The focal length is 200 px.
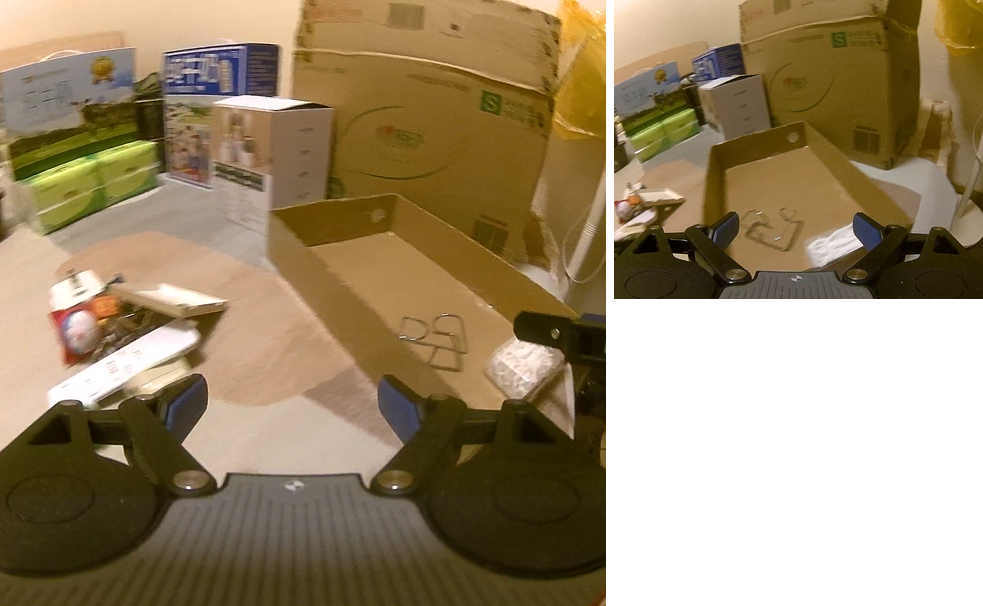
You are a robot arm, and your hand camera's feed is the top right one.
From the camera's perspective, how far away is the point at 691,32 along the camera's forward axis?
5.073ft

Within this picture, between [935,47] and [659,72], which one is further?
[935,47]

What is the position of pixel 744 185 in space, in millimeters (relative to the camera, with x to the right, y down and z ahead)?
(-104, 68, 380)

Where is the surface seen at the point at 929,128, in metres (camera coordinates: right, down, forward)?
(0.366, -0.067, 0.493)

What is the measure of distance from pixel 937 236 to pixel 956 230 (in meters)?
0.880

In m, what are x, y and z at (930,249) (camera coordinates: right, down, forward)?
(0.052, 0.037, 0.061)

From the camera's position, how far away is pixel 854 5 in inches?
10.45

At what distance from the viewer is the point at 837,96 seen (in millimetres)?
371

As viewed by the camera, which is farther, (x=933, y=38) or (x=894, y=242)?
(x=933, y=38)

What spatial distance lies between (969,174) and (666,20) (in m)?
2.466

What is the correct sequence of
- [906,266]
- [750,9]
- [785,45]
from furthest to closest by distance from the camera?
[750,9]
[785,45]
[906,266]

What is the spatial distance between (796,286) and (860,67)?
333 millimetres

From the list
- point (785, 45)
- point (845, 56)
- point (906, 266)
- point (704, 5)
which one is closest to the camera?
point (906, 266)

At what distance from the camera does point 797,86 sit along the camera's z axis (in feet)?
1.394

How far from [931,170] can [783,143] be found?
32.3 centimetres

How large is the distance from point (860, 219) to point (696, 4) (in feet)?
7.388

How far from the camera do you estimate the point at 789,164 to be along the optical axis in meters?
0.426

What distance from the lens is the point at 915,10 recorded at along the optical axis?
0.320 metres

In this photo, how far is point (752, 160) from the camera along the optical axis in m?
0.454

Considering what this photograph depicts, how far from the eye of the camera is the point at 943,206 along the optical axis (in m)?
0.291

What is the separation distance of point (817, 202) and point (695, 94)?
68.2 centimetres

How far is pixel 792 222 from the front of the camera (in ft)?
0.934
